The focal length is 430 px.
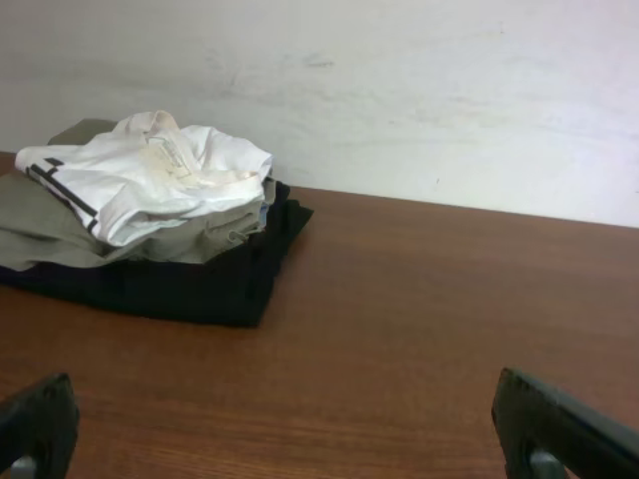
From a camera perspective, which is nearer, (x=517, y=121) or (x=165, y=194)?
(x=165, y=194)

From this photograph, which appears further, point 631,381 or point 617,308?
point 617,308

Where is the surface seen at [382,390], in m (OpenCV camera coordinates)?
(0.046, 0.112, 0.323)

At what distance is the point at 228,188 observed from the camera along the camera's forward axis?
1.460 ft

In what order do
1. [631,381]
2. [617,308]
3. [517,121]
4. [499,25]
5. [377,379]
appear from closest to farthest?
[377,379], [631,381], [617,308], [499,25], [517,121]

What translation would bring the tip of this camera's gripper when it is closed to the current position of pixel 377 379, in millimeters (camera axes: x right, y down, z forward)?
(51, 72, 236)

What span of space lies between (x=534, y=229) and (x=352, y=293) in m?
0.317

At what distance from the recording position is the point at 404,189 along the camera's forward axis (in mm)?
630

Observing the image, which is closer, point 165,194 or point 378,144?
point 165,194

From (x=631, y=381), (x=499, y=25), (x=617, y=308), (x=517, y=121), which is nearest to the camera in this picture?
(x=631, y=381)

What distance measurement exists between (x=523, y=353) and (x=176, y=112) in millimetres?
507

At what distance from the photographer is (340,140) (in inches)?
23.55

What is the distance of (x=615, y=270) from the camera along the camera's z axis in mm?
525

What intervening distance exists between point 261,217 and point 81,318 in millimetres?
184

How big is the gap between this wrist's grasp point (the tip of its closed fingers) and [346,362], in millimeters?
258

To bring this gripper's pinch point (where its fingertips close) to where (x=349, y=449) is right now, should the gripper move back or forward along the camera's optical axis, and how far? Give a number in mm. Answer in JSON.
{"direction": "forward", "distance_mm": 182}

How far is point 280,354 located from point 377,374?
0.077 meters

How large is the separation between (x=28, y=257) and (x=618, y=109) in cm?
67.7

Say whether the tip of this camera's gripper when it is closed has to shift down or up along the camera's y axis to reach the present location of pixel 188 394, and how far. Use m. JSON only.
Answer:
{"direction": "down", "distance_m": 0.075}

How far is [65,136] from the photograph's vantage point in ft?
1.693

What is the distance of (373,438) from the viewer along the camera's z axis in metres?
0.286

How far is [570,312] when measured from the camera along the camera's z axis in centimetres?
44.1

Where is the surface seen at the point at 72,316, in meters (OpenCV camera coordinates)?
(-0.207, 0.064, 0.347)

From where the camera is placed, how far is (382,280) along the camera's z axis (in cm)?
45.0

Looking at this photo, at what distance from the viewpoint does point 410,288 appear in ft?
1.456

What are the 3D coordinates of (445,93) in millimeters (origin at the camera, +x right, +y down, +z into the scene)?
(160, -186, 564)

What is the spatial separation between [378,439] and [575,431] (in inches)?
9.30
